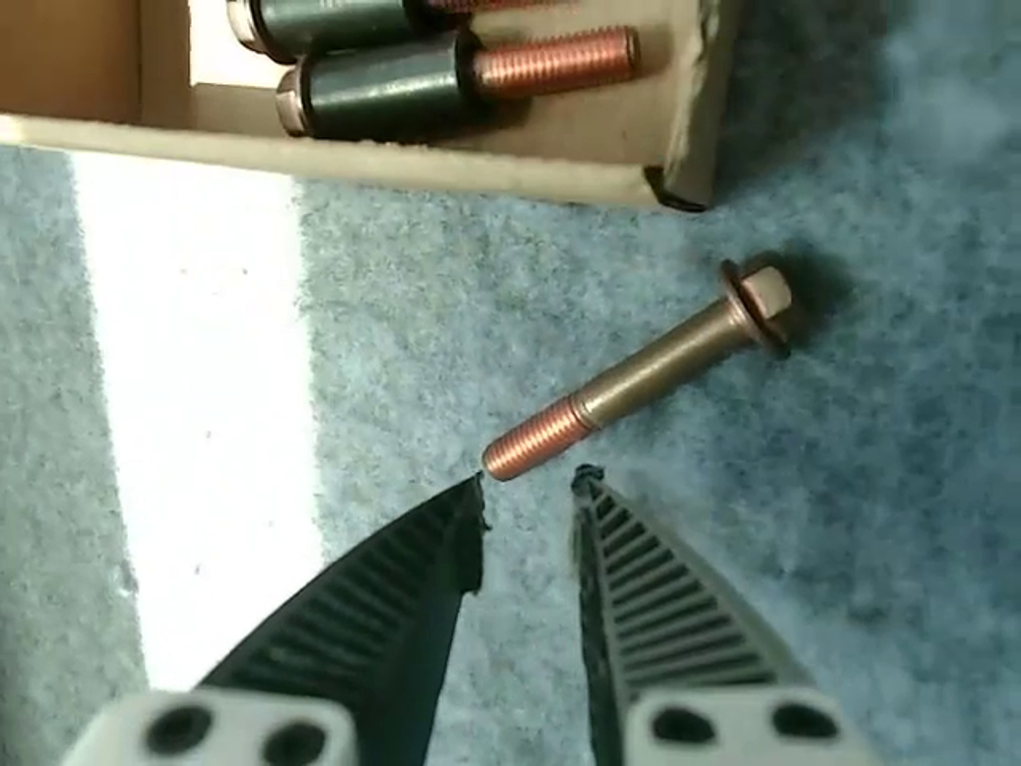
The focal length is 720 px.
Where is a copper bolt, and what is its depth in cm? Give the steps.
Pixel: (600, 56)
Endpoints: (476, 78), (637, 51)
Apparent span = √((637 - 476)² + (78 - 51)²) = 163 px
True span ≈ 3.1 cm
Distance = focal length × true span / apparent span = 720 × 3.1 / 163 = 13.7 cm
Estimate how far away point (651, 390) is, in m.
0.142
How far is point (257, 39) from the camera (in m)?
0.152
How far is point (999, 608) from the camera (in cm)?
13.0
